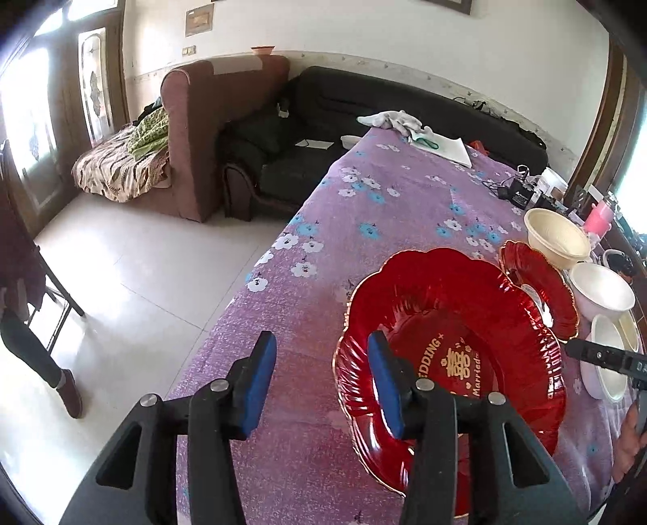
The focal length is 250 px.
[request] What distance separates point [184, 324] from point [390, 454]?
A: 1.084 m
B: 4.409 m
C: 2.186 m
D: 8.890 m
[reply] A
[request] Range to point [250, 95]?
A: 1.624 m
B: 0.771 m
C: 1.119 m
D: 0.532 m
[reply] C
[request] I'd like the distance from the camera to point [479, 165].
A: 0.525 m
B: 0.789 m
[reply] A
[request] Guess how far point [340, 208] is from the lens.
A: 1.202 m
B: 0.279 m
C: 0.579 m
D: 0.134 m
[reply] B
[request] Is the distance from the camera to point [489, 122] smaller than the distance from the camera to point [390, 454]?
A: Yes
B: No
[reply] B
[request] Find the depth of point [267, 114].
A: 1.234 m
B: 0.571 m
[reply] A
